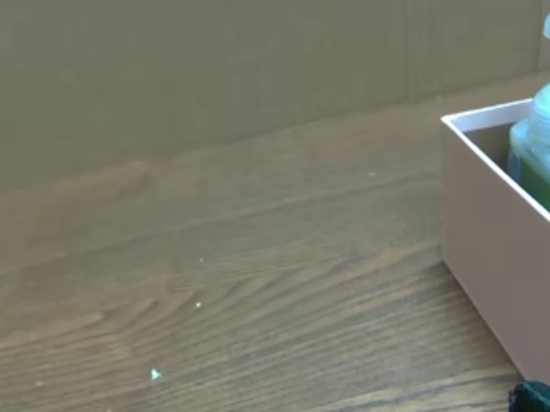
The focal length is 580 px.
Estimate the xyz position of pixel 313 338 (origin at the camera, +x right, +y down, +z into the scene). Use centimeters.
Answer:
(2.2, 7.9, 34.7)

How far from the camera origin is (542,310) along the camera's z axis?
0.267 m

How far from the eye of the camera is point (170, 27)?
55.0 centimetres

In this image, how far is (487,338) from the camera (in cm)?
33.0

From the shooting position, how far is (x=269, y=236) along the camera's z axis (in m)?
0.448

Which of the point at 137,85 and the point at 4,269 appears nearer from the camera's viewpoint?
the point at 4,269

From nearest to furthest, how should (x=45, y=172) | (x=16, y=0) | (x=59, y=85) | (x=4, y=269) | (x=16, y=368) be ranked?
(x=16, y=368) → (x=4, y=269) → (x=16, y=0) → (x=59, y=85) → (x=45, y=172)

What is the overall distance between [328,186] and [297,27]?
179 millimetres

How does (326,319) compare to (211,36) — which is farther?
(211,36)

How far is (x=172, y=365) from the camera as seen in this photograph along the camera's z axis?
0.344 meters

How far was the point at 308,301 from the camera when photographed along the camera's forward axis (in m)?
0.377

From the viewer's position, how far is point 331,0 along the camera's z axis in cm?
56.7

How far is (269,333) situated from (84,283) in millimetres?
161

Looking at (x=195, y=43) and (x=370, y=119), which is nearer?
(x=195, y=43)

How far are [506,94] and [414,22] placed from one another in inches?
4.69

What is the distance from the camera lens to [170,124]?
0.599 meters

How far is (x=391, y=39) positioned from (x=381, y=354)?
0.375m

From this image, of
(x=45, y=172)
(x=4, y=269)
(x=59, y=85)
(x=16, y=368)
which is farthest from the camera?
(x=45, y=172)

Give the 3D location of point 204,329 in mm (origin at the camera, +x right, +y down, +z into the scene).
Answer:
(-46, 79, 367)

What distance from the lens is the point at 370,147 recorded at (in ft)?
1.794

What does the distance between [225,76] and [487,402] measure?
0.402 m

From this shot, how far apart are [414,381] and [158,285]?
7.59 inches

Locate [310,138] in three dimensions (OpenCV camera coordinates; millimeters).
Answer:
(34, -68, 583)
